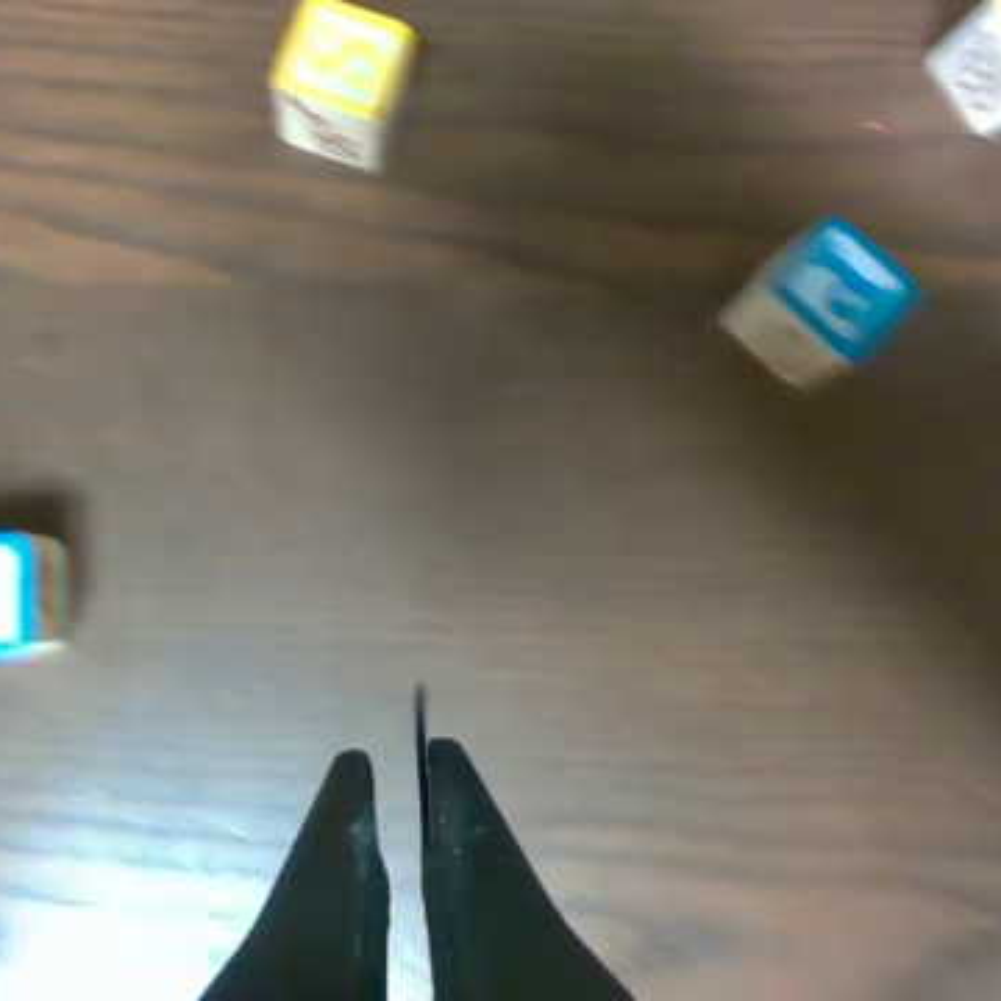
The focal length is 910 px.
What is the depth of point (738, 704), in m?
0.25
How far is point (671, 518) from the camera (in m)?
0.26
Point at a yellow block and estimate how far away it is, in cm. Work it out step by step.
Location: (340, 79)
Endpoints: (274, 63), (400, 99)
Size in the image = √((400 - 274)² + (99 - 63)²) = 131 px
Actual size ≈ 3.5 cm
Depth = focal length · actual size / size in the image = 910 · 3.5 / 131 = 24.3 cm
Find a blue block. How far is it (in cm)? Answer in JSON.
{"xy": [821, 296], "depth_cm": 23.5}
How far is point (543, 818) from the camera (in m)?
0.25
